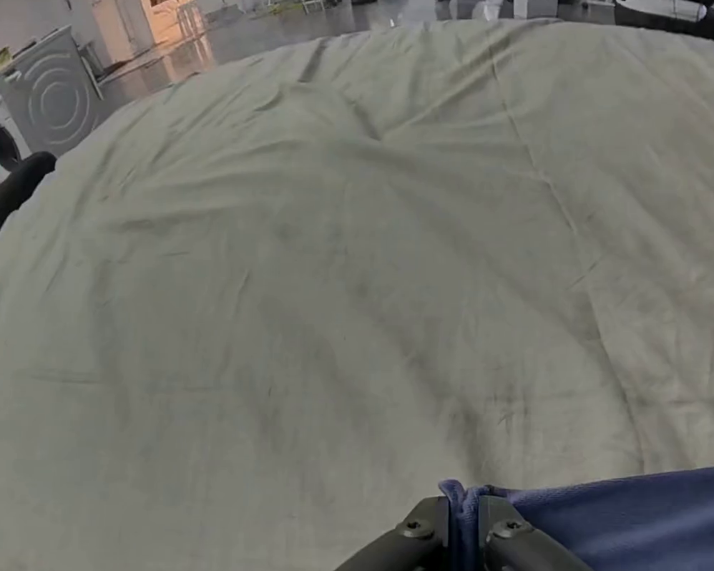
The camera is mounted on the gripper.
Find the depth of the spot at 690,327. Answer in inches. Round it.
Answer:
The camera is 6 in from the spot at 690,327.
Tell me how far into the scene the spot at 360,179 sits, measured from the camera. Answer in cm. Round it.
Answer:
The camera is 31 cm from the spot at 360,179.
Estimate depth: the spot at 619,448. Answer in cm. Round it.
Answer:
13 cm from the camera.
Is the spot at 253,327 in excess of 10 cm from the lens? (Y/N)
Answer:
Y
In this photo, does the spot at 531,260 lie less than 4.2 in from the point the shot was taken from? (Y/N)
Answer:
N
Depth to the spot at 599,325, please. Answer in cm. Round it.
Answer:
Roughly 18 cm.
